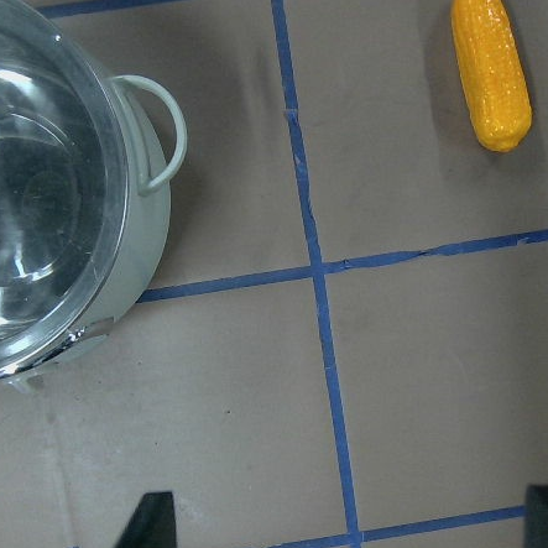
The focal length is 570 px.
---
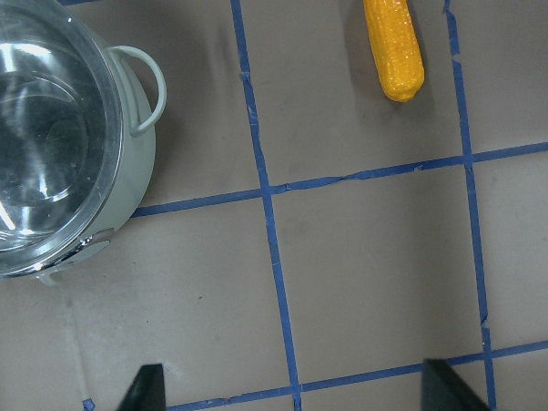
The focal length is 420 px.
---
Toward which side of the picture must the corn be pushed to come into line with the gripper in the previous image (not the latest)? left
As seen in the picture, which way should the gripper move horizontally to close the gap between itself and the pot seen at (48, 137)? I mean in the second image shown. left
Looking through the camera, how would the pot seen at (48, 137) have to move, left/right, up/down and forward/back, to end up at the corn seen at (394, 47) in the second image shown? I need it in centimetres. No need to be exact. 35 centimetres to the right, 10 centimetres up, 2 centimetres forward
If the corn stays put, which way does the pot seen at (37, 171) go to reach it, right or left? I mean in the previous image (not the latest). right
